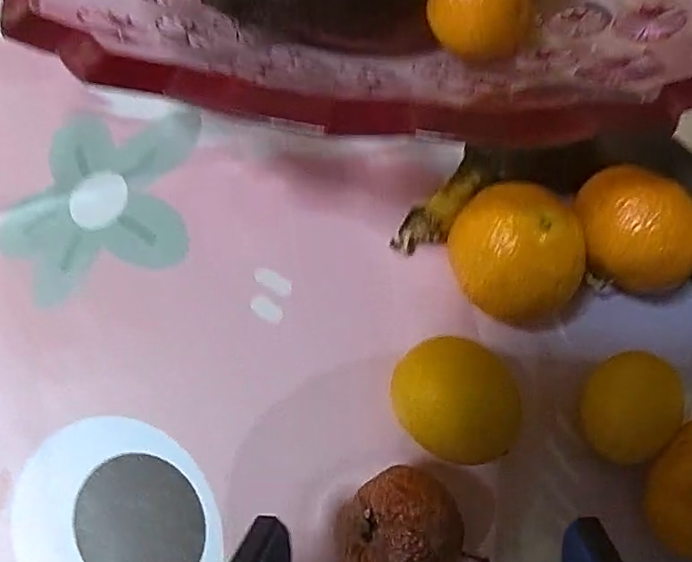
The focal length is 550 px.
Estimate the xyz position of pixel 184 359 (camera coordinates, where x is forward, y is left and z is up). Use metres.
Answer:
(0.156, 0.048, -0.022)

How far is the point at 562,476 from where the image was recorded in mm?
152

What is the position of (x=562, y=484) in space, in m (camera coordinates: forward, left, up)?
(0.151, -0.067, -0.062)

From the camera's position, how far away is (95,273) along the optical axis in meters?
0.164

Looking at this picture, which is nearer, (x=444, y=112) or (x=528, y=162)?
(x=444, y=112)

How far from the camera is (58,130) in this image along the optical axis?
18.2 cm

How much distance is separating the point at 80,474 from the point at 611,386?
6.18 inches

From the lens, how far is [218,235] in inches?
6.74

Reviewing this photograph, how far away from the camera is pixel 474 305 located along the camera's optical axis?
170mm

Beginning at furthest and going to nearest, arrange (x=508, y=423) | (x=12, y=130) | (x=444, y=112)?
(x=12, y=130) → (x=508, y=423) → (x=444, y=112)

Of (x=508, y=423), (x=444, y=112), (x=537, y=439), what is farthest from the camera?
(x=537, y=439)

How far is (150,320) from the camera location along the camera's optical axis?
16.0cm

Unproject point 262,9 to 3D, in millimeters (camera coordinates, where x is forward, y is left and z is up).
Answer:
(174, 31, 96)

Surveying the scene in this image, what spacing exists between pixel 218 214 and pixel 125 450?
78 mm

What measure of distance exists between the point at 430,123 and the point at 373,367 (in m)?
0.077

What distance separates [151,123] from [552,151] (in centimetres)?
13.7

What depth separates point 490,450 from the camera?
5.23 inches

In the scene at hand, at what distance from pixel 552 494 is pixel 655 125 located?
0.112 metres

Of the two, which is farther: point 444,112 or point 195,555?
point 195,555

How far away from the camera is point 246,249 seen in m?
0.170

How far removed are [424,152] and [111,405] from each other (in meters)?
0.131

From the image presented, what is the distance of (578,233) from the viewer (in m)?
0.147

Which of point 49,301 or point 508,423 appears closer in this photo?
point 508,423
